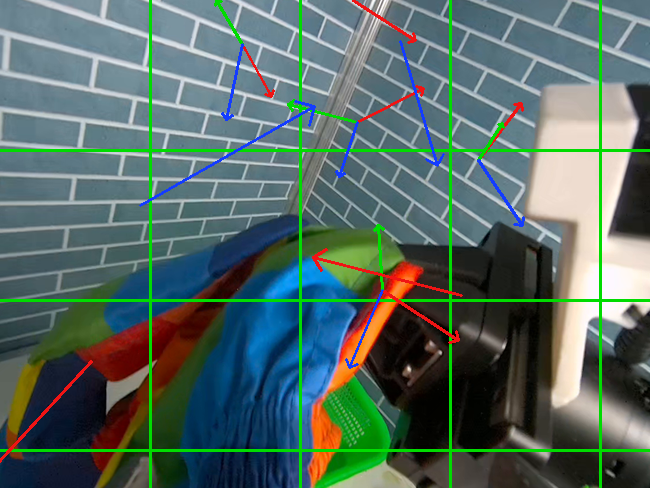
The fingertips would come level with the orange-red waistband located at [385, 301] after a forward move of five centimetres.
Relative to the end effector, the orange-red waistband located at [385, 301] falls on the right.
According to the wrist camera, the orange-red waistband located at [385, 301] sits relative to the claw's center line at one centimetre up.
